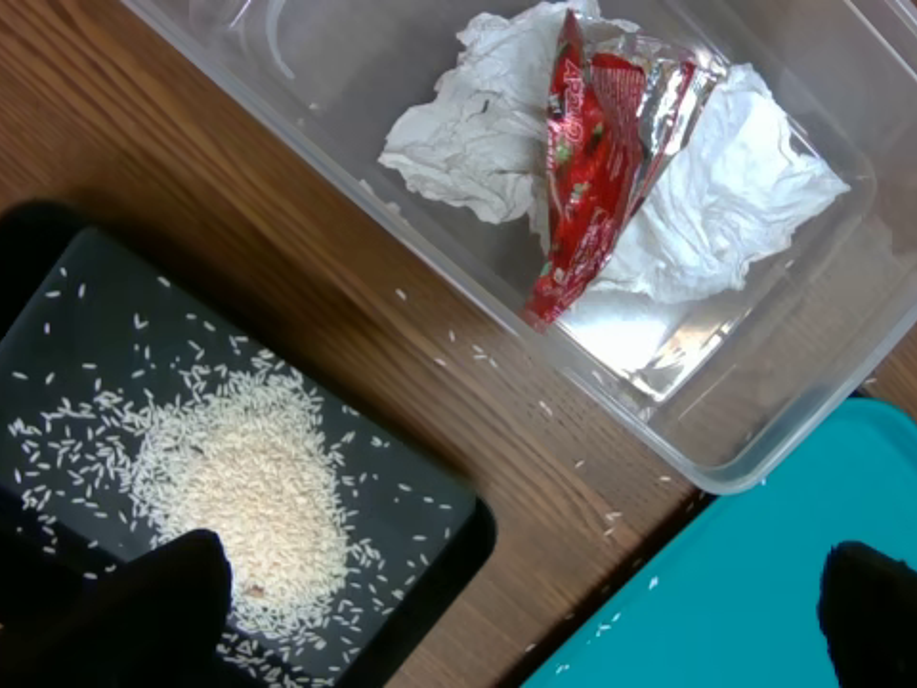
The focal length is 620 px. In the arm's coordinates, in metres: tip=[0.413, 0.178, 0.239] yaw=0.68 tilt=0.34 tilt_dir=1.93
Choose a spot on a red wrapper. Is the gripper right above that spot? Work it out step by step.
Red wrapper: pixel (633, 85)
Going straight down, the gripper lands at: (475, 346)
Gap right in the picture ~ 0.059 m
Gap up in the picture ~ 0.114 m
Picture right, in the arm's axes = (cos(yaw), sin(yaw)) = (cos(0.68), sin(0.68)) = (0.778, 0.629)
Picture up, in the arm's axes = (-sin(yaw), cos(yaw)) = (-0.629, 0.778)
Move = gap right * picture right + gap up * picture up = 0.059 * (0.778, 0.629) + 0.114 * (-0.629, 0.778) = (-0.026, 0.126) m
Target = tip + move = (0.413, 0.178) + (-0.026, 0.126) = (0.387, 0.304) m
Length of the move = sqrt((-0.026)**2 + 0.126**2) = 0.129 m
Lined up (within 0.02 m)? 0.129 >= 0.02, so no
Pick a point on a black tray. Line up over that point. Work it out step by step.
Black tray: pixel (42, 255)
Going straight down, the gripper lands at: (475, 346)
Gap right in the picture ~ -0.213 m
Gap up in the picture ~ 0.046 m
Picture right, in the arm's axes = (cos(yaw), sin(yaw)) = (cos(0.68), sin(0.68)) = (0.778, 0.629)
Picture up, in the arm's axes = (-sin(yaw), cos(yaw)) = (-0.629, 0.778)
Move = gap right * picture right + gap up * picture up = -0.213 * (0.778, 0.629) + 0.046 * (-0.629, 0.778) = (-0.195, -0.098) m
Target = tip + move = (0.413, 0.178) + (-0.195, -0.098) = (0.218, 0.080) m
Length of the move = sqrt((-0.195)**2 + (-0.098)**2) = 0.218 m
Already lined up (within 0.02 m)? 0.218 >= 0.02, so no
